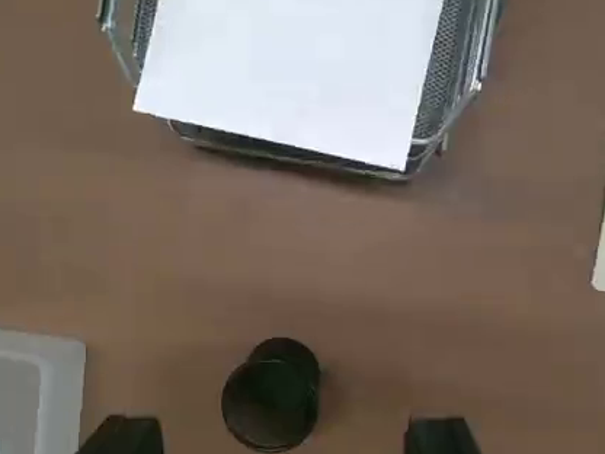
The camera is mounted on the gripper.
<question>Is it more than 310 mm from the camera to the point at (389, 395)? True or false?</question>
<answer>true</answer>
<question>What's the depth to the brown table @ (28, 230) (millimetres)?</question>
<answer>I'd say 623 mm.</answer>
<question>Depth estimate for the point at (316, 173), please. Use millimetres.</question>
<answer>I'd say 592 mm.</answer>
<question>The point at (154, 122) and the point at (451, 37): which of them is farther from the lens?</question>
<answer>The point at (154, 122) is the farther one.</answer>
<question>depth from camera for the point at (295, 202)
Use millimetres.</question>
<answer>Its depth is about 596 mm.</answer>
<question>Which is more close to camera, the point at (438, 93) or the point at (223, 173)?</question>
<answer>Looks like the point at (438, 93).</answer>
